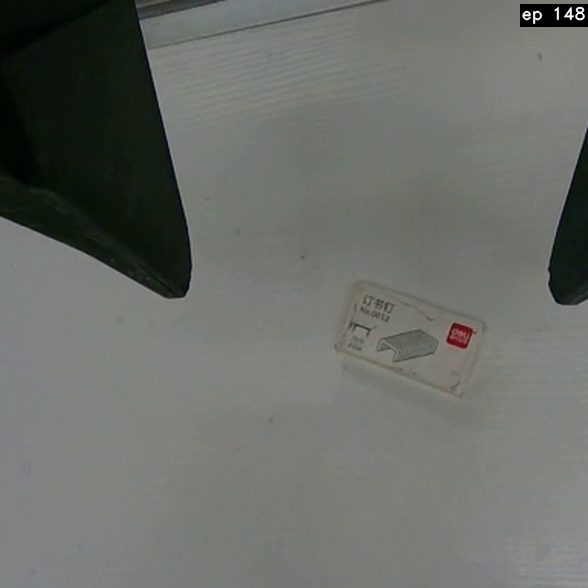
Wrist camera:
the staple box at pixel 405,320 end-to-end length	0.054m
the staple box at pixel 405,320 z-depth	0.233m
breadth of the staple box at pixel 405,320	0.030m
